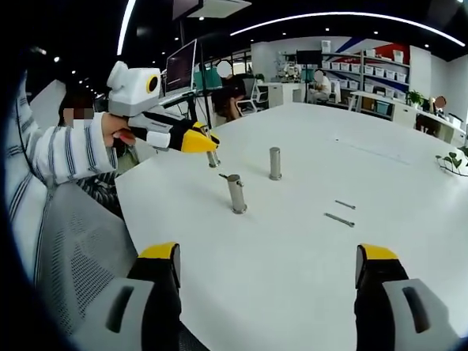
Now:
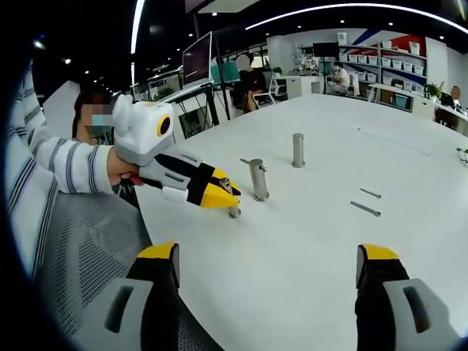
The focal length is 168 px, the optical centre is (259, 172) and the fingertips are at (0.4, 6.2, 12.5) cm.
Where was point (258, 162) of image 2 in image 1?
[235, 178]
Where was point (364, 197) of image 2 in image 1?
[339, 208]
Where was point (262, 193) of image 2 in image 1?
[240, 206]
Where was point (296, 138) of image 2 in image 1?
[273, 152]
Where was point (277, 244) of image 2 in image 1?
[256, 255]
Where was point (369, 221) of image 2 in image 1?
[343, 232]
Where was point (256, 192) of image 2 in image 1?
[234, 205]
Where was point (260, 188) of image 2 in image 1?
[238, 202]
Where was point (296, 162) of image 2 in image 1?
[273, 175]
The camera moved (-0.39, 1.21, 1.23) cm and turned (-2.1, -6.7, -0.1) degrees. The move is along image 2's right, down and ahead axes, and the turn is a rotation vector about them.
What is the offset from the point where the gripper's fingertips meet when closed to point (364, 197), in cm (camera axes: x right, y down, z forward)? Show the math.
Match in image 1: (339, 208)
Lens distortion: too large to triangulate
Estimated depth ≈ 22.7 cm
Right of the camera ≈ 16.7 cm
Down from the camera ≈ 3.9 cm
From the fingertips = (right, down, depth) - fingertips = (16.7, 3.9, 22.7) - (0.4, 6.2, 12.5) = (16.3, -2.3, 10.2) cm
Would closing now pinch that exact spot? no
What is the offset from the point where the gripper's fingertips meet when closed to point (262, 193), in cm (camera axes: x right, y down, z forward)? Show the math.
Match in image 1: (240, 206)
Lens distortion: small
Corrected for the turn = (240, 206) rotated by (2.1, 6.7, 0.1) degrees = (260, 199)
Shift in y = 199 - 193 = 6 px, too small to triangulate
Estimated depth ≈ 25.1 cm
Right of the camera = (x - centre x) · depth / focal length = (262 - 259) · 25.1 / 168 = 0.4 cm
Down from the camera = (y - centre y) · depth / focal length = (193 - 172) · 25.1 / 168 = 3.1 cm
From the fingertips = (right, down, depth) - fingertips = (0.4, 3.1, 25.1) - (0.4, 6.2, 12.5) = (0.0, -3.1, 12.6) cm
Would closing now pinch that exact spot? no
